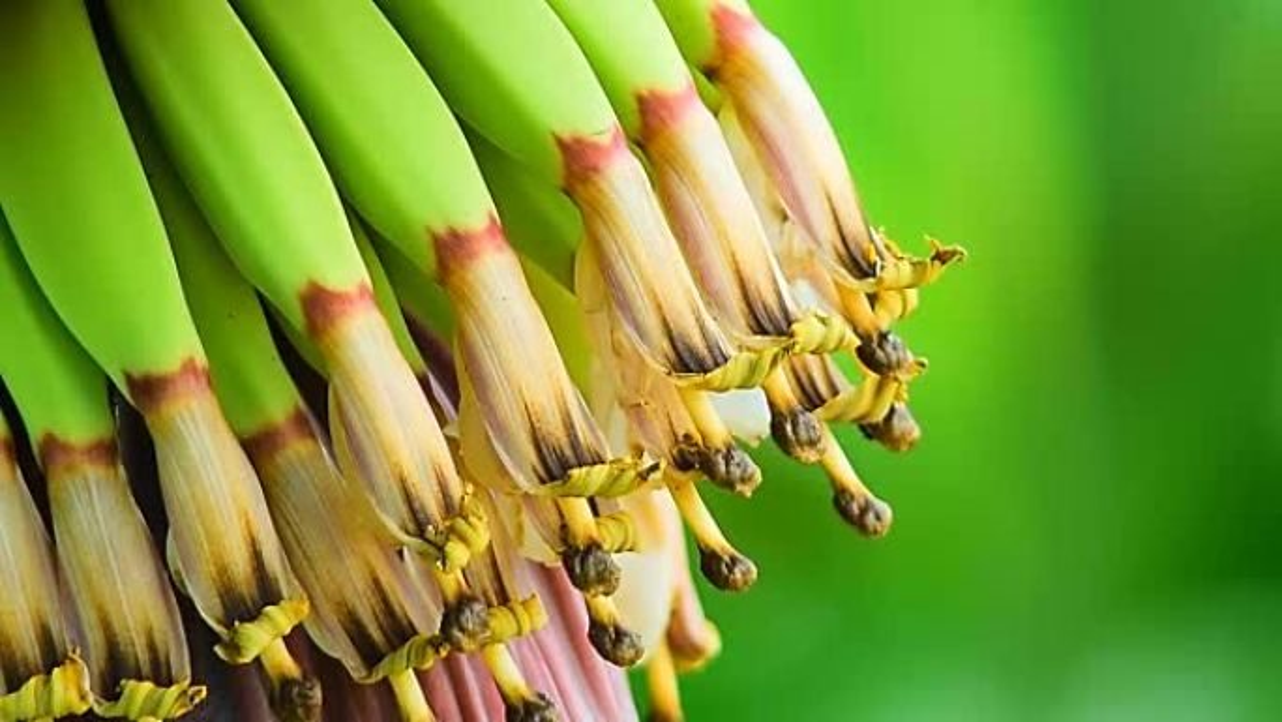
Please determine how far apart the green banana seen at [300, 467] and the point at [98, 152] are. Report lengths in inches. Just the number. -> 2
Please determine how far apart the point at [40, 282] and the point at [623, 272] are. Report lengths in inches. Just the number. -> 3
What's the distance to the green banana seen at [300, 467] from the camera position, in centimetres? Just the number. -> 54
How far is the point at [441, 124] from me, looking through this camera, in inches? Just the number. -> 21
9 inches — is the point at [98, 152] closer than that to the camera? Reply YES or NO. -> NO
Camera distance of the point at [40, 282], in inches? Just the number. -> 21
